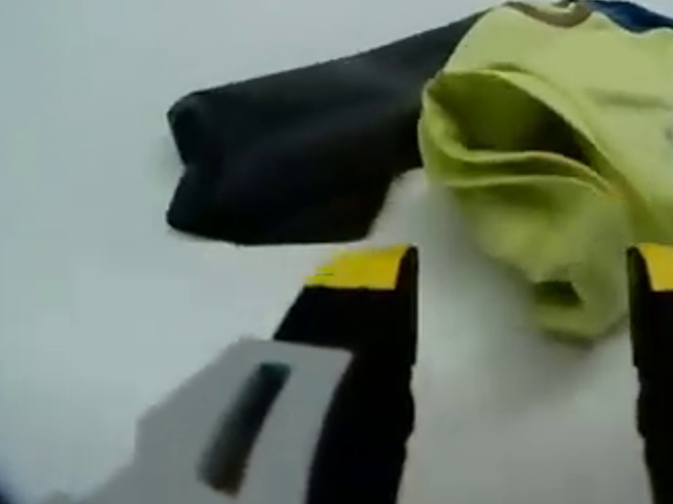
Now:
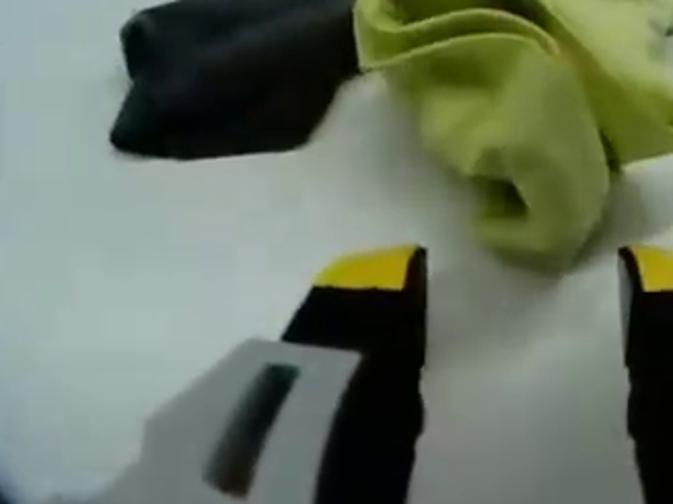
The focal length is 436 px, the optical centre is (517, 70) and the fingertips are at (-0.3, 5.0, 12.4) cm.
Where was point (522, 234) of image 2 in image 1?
[571, 321]
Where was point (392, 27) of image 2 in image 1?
[460, 153]
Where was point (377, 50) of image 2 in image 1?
[445, 169]
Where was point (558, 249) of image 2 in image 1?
[595, 328]
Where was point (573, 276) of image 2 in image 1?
[604, 345]
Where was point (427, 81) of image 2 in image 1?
[488, 197]
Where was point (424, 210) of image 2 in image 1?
[481, 297]
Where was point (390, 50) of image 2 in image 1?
[458, 172]
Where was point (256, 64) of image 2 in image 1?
[313, 159]
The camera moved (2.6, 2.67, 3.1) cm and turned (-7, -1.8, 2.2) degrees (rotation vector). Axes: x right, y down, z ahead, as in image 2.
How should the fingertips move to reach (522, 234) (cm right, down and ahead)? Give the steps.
In image 1: (571, 321)
Lens distortion: too large to triangulate
Depth by eye ≈ 13.2 cm
Right of the camera ≈ 0.1 cm
Down from the camera ≈ 5.2 cm
From the fingertips = (right, down, depth) − fingertips = (0.1, 5.2, 13.2) − (-0.3, 5.0, 12.4) = (0.4, 0.2, 0.8) cm
Would closing now pinch that exact spot? maybe
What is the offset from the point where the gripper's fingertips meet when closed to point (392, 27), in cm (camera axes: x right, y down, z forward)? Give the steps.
In image 1: (460, 153)
Lens distortion: small
Corrected for the turn = (460, 153) rotated by (7, 1.8, -2.2) degrees = (477, 100)
Shift in x = 477 − 392 = 85 px
Pixels from centre = 477 − 517 = -40 px
Depth = (focal length × move right − pixels from centre × move ahead) ÷ shift = (436 × 2.6 − (-40) × 3.1) ÷ 85 = (1133.6 − (-124)) ÷ 85 = 1257.6 ÷ 85 = 14.8 cm
Right of the camera ≈ -4.4 cm
Down from the camera ≈ -1.5 cm
From the fingertips = (right, down, depth) − fingertips = (-4.4, -1.5, 14.8) − (-0.3, 5.0, 12.4) = (-4.1, -6.5, 2.4) cm
Would closing now pinch that exact spot? no
